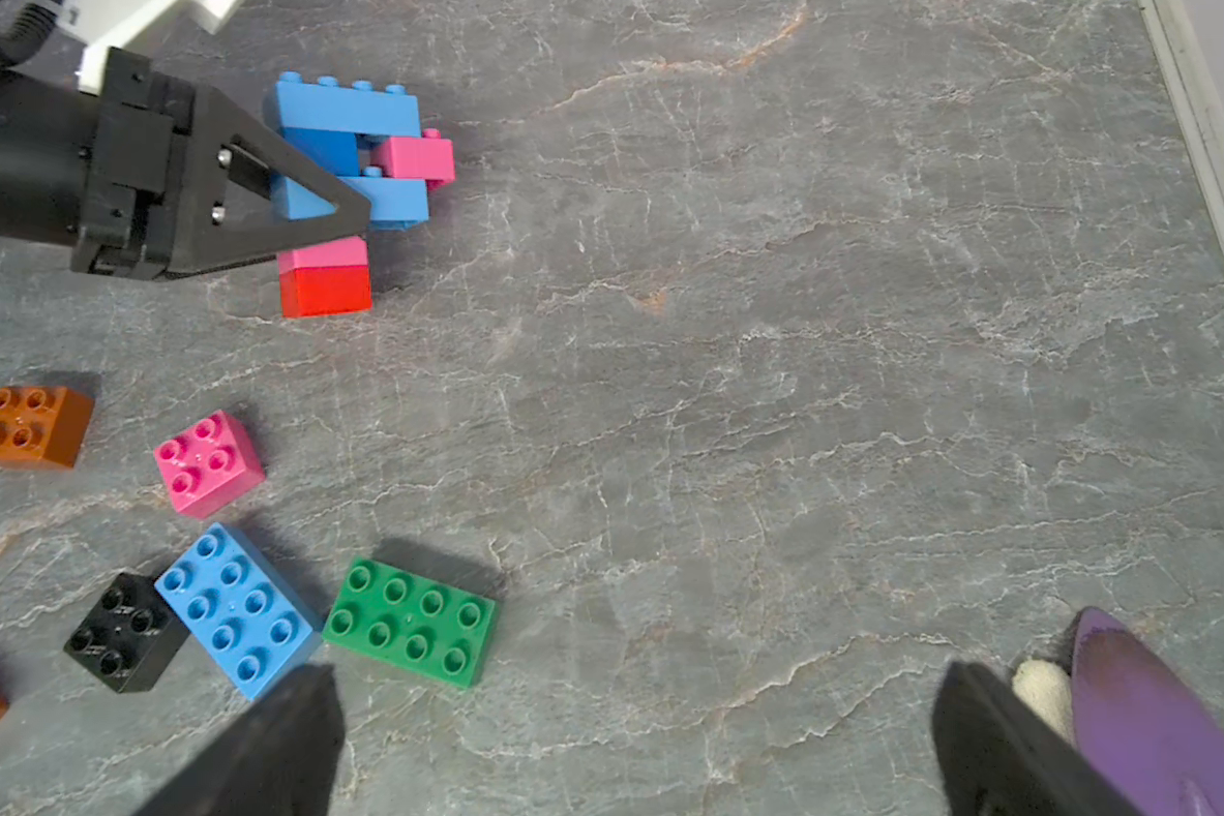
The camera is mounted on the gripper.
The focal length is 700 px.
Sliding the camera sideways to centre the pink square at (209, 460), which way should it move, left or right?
Left

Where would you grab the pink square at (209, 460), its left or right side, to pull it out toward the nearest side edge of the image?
Left

